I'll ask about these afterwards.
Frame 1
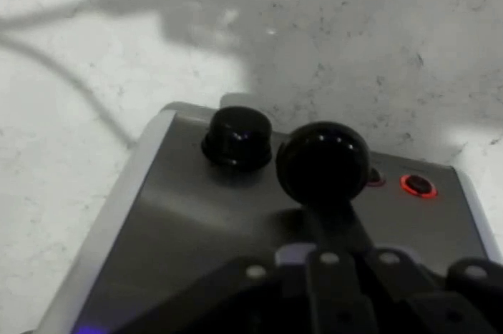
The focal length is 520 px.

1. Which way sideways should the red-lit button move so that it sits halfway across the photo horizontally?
Left
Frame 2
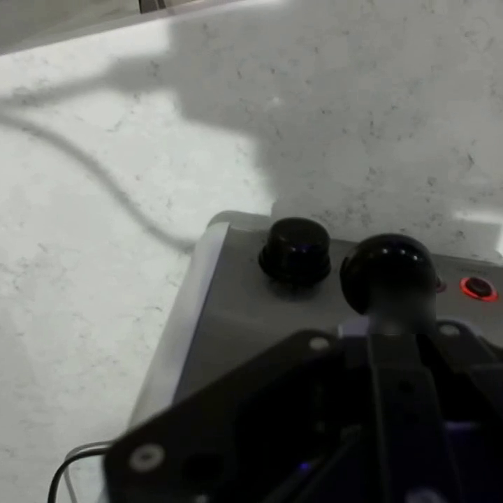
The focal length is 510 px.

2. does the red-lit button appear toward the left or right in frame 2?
Right
